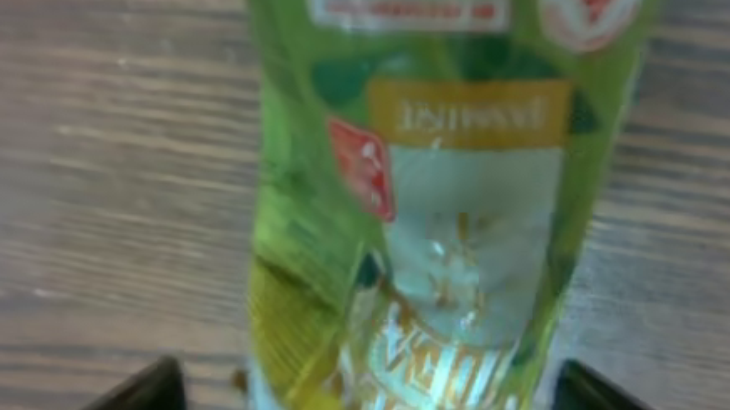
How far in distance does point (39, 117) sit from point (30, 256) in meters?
0.05

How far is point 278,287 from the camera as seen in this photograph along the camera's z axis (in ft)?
0.35

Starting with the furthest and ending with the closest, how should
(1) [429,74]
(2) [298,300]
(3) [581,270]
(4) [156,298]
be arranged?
(4) [156,298]
(3) [581,270]
(2) [298,300]
(1) [429,74]

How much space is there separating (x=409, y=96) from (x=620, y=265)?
0.253ft

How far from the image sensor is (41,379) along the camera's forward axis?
0.19 metres

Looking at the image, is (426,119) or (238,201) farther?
(238,201)

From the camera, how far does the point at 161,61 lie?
124 mm

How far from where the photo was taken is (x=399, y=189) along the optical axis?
0.07 m

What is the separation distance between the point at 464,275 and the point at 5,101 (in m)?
0.13

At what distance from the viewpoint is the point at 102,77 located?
0.425 ft

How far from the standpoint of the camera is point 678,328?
123mm

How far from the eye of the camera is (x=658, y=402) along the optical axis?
0.13 meters

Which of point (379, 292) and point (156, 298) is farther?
point (156, 298)

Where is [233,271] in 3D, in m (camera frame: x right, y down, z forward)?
(-0.035, 0.018, 0.147)

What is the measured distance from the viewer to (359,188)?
0.261 ft

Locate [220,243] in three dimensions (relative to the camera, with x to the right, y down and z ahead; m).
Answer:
(-0.038, 0.010, 0.144)

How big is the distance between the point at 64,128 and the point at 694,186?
148mm
